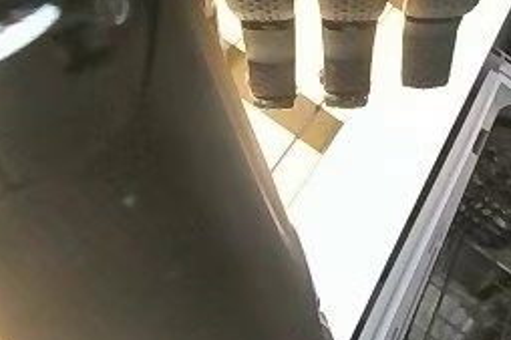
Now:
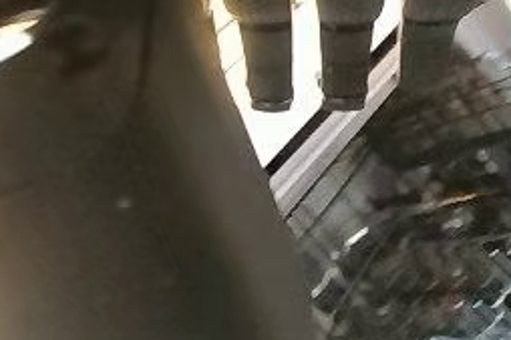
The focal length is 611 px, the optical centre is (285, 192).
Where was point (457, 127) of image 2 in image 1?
out of view
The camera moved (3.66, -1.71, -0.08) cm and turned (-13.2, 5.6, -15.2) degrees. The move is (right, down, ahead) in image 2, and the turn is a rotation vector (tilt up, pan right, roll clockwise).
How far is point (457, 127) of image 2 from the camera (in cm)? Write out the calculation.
Match in image 1: out of view, so can't triangulate
Depth ≈ 56.5 cm
